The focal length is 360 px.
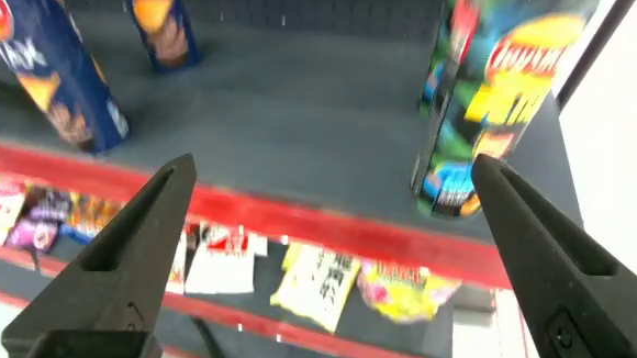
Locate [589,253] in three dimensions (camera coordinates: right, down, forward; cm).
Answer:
(6.0, 1.7, 8.3)

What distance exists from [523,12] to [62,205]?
95.8 cm

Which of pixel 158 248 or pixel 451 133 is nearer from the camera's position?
pixel 158 248

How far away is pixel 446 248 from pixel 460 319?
980 millimetres

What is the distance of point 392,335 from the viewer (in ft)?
2.14

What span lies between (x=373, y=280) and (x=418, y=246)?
13.07 inches

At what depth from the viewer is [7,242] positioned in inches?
30.52

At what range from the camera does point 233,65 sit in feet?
1.55

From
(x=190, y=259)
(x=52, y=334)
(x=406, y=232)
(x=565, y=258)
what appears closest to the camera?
(x=52, y=334)

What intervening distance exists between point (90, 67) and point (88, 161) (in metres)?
0.10

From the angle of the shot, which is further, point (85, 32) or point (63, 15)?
point (85, 32)

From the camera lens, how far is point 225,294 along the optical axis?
70.1 cm

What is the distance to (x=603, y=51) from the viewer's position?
2.050 feet

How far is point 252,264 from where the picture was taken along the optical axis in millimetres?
712

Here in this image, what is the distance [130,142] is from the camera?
38.4 centimetres

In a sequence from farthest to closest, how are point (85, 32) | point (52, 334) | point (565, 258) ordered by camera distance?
point (85, 32) > point (565, 258) > point (52, 334)

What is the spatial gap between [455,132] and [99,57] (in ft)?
1.66

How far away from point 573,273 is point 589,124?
2.685 ft

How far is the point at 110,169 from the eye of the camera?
361 mm

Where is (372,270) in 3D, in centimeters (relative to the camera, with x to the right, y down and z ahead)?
(9.0, 15.6, 61.2)

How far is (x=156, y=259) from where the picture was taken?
0.09 m

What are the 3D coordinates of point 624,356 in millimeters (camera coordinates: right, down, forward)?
(53, 31, 65)
